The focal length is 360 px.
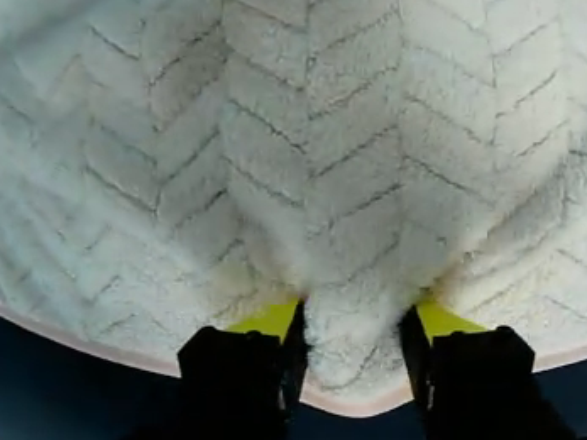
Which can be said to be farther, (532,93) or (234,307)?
(234,307)

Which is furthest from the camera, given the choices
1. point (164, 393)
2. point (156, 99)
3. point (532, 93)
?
point (164, 393)

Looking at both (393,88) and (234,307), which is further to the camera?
(234,307)

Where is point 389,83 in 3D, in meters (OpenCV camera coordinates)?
(0.026, -0.037, 0.090)

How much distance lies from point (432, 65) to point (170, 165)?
84 mm

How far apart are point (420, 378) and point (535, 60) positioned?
0.096 m

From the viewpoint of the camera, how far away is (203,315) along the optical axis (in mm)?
114

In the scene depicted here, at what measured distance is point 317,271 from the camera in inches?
4.10

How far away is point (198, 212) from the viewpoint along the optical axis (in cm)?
10.8

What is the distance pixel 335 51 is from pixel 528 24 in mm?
61

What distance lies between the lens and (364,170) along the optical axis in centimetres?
9.5

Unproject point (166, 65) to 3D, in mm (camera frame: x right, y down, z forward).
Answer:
(-43, -48, 103)

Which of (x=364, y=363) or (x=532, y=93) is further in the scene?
(x=364, y=363)

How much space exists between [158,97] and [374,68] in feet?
0.225

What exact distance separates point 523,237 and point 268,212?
0.077m

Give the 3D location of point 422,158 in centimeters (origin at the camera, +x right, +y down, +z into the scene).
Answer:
(3.5, -1.7, 9.2)

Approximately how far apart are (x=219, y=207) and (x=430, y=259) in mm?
64

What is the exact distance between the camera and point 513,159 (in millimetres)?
87

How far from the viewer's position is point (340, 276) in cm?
10.3

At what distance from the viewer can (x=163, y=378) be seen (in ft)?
0.416

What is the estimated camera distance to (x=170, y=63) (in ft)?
0.337

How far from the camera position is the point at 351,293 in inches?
4.07

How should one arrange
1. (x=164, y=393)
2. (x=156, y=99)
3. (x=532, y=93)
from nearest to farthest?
1. (x=532, y=93)
2. (x=156, y=99)
3. (x=164, y=393)
